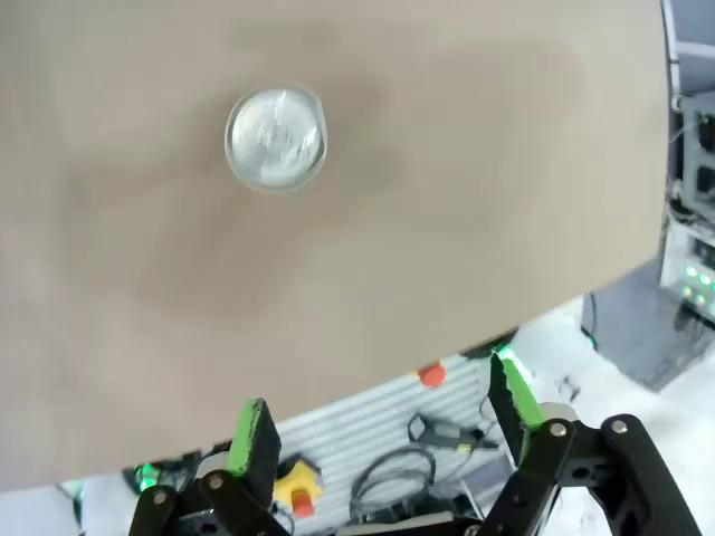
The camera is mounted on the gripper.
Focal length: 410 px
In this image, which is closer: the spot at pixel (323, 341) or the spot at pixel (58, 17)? Of the spot at pixel (323, 341) and the spot at pixel (58, 17), the one in front from the camera's view is the spot at pixel (58, 17).
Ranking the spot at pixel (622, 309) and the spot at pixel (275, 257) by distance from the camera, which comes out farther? Of the spot at pixel (622, 309) and the spot at pixel (275, 257), the one farther from the camera is the spot at pixel (622, 309).
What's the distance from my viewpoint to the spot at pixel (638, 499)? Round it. The spot at pixel (638, 499) appears at a camera distance of 7 centimeters.
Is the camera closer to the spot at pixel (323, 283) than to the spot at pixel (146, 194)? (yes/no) no
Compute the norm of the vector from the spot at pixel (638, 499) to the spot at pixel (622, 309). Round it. The distance of the spot at pixel (638, 499) from the spot at pixel (622, 309) is about 256 centimeters.
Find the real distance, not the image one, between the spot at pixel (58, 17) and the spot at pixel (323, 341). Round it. In the real scene, the spot at pixel (58, 17) and the spot at pixel (323, 341) are separated by 40 centimeters, point to point.
